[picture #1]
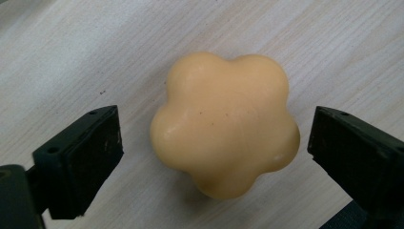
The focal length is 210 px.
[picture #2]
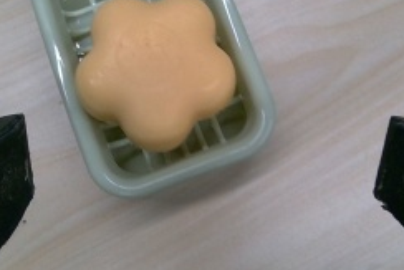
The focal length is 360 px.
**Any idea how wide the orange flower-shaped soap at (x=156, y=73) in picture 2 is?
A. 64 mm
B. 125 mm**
A

